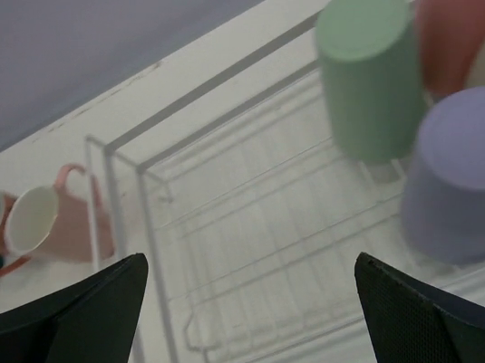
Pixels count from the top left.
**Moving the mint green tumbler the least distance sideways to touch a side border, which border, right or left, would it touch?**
right

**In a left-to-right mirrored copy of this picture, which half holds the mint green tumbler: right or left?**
left

